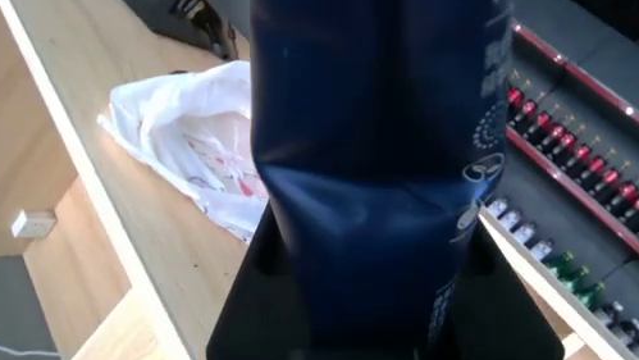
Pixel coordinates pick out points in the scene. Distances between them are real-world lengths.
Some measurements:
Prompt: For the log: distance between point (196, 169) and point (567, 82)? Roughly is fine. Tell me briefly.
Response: The distance is about 209cm.

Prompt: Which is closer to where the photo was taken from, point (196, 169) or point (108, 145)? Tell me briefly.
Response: Point (108, 145) is nearer the lens.

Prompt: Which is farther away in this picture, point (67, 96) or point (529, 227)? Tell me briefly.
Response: That would be point (529, 227).

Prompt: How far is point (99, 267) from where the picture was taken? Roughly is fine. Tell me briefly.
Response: I'd say 122cm.

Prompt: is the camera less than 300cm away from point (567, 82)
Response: yes

